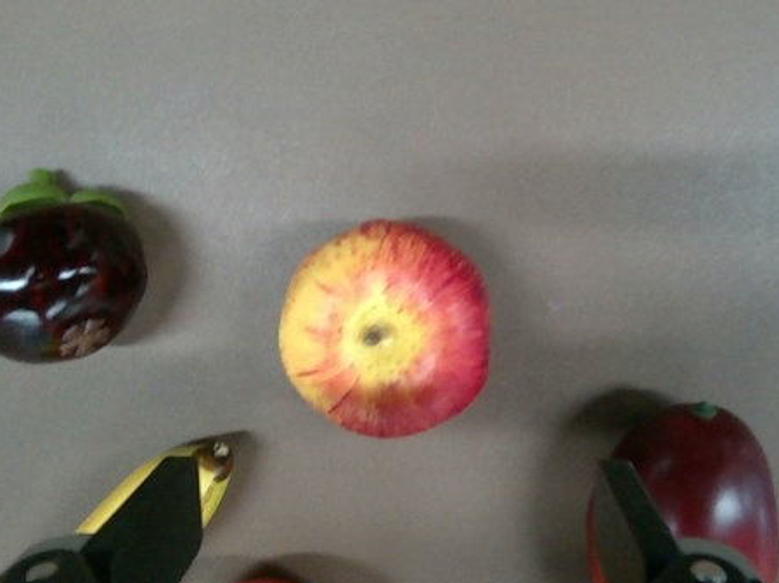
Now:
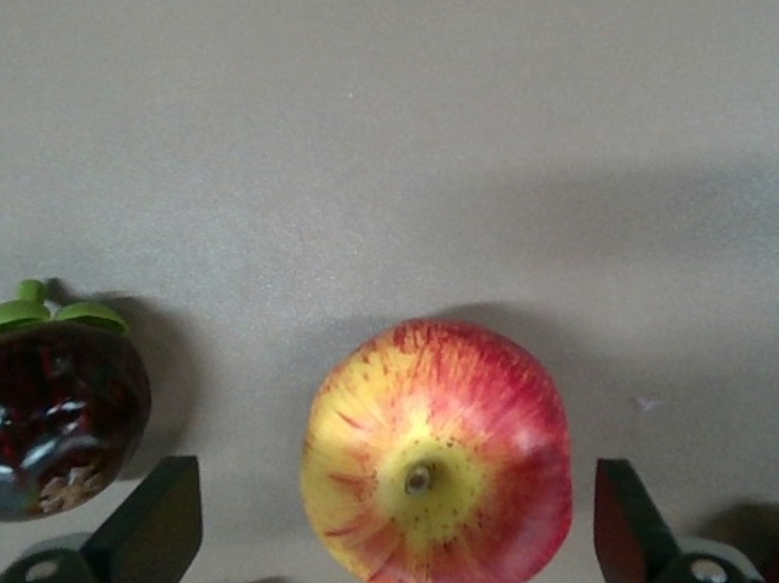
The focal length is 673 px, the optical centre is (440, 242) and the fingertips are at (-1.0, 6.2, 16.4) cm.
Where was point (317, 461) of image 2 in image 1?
[296, 318]
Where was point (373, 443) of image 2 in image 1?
[341, 305]
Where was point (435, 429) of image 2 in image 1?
[389, 298]
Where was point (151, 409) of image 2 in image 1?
[147, 283]
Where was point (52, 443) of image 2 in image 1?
[70, 301]
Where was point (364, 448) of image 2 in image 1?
[334, 309]
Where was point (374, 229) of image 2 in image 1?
[345, 149]
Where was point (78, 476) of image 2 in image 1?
[92, 327]
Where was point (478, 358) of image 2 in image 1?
[426, 248]
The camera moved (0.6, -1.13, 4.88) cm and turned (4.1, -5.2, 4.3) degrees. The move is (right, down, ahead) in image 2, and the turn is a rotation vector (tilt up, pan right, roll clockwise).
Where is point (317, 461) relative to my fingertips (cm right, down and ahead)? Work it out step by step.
Same point in image 1: (296, 318)
Lens distortion: small
Without the rotation = (296, 318) rotated by (-4.1, 5.2, -4.3) degrees = (365, 374)
Disparity in y = 374 - 461 = -87 px
Pixels from centre = 374 - 242 = 132 px
Depth = (focal length * move down - pixels from centre * move ahead) / disparity = (673 * (-1.13) - 132 * 4.88) / (-87) = (-760.49 - 644.16) / (-87) = -1404.65 / (-87) = 16.1 cm
Right of the camera = (x - centre x) * depth / focal length = (317 - 440) * 16.1 / 673 = -2.9 cm
Down from the camera = (y - centre y) * depth / focal length = (461 - 242) * 16.1 / 673 = 5.2 cm
Offset = (right, down, depth) - fingertips = (-2.9, 5.2, 16.1) - (-1.0, 6.2, 16.4) = (-1.9, -1.0, -0.3) cm
Between the fingers? maybe
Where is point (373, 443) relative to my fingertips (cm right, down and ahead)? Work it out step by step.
Same point in image 1: (341, 305)
Lens distortion: small
Without the rotation = (341, 305) rotated by (-4.1, 5.2, -4.3) degrees = (409, 358)
Disparity in y = 358 - 443 = -85 px
Pixels from centre = 358 - 242 = 116 px
Depth = (focal length * move down - pixels from centre * move ahead) / disparity = (673 * (-1.13) - 116 * 4.88) / (-85) = (-760.49 - 566.08) / (-85) = -1326.57 / (-85) = 15.6 cm
Right of the camera = (x - centre x) * depth / focal length = (373 - 440) * 15.6 / 673 = -1.6 cm
Down from the camera = (y - centre y) * depth / focal length = (443 - 242) * 15.6 / 673 = 4.7 cm
Offset = (right, down, depth) - fingertips = (-1.6, 4.7, 15.6) - (-1.0, 6.2, 16.4) = (-0.6, -1.5, -0.8) cm
Between the fingers? maybe
